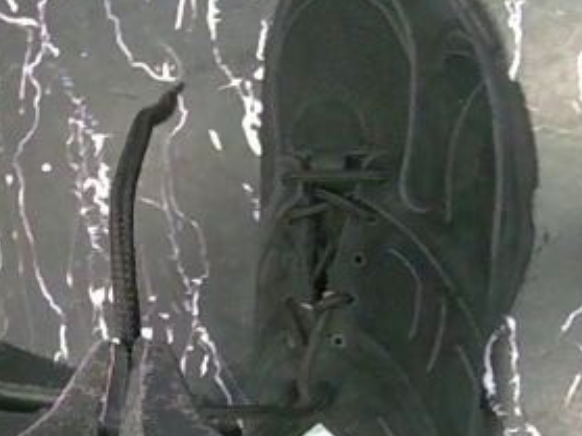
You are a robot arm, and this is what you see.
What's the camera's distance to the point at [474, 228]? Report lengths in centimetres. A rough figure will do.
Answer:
35
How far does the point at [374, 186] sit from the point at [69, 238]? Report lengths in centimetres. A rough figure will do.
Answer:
21
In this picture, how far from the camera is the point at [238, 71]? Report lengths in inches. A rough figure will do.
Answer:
17
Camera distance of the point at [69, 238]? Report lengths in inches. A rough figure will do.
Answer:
19
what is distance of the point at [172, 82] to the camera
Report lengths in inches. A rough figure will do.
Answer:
17
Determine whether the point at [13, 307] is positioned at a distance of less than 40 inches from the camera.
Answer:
yes
